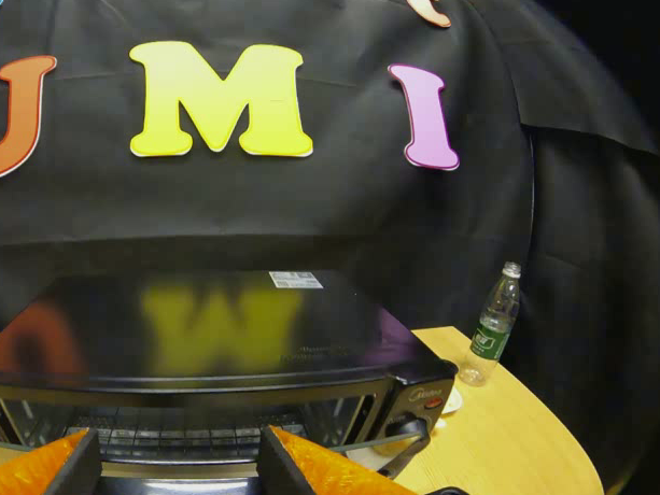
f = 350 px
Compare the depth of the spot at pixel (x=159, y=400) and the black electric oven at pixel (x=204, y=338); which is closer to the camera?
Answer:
The spot at pixel (x=159, y=400) is closest.
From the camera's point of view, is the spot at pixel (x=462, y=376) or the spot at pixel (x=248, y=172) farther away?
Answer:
The spot at pixel (x=248, y=172) is further.
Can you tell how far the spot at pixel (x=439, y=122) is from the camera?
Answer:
It's 721 millimetres away.
